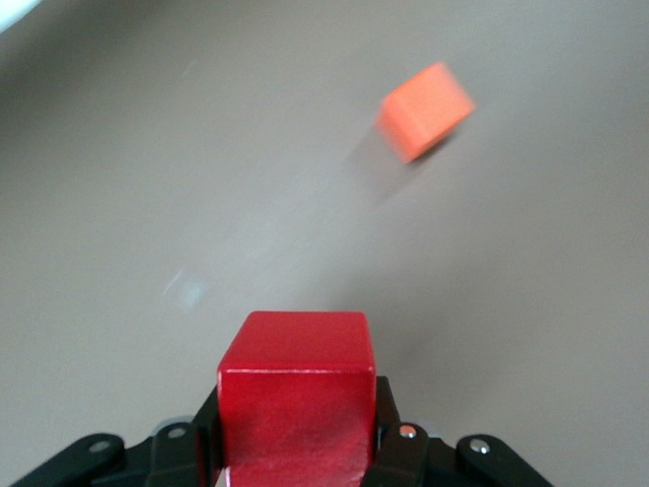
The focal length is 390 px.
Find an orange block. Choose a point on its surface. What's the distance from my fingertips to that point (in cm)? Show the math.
Where the fingertips would meet: at (302, 396), depth ≈ 16.4 cm
Orange block: at (429, 106), depth ≈ 31.1 cm
Ahead = object depth − fingertip depth = 31.1 − 16.4 = 14.7 cm
Right of the fingertips ≈ 9.1 cm
Down from the fingertips ≈ -17.5 cm
Distance = √(ahead² + right² + down²) = √(14.7² + 9.1² + (-17.5)²) = 24.6 cm
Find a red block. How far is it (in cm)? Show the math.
Position in the image: (296, 370)
Opposite edges: (219, 399), (374, 399)
Size in the image = 374 − 219 = 155 px
Physical size ≈ 4.8 cm
Distance = focal length × physical size ÷ size in the image = 390 × 4.8 ÷ 155 = 12.1 cm
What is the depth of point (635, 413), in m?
0.347
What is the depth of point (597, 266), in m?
0.355
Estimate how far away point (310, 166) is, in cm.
34.9
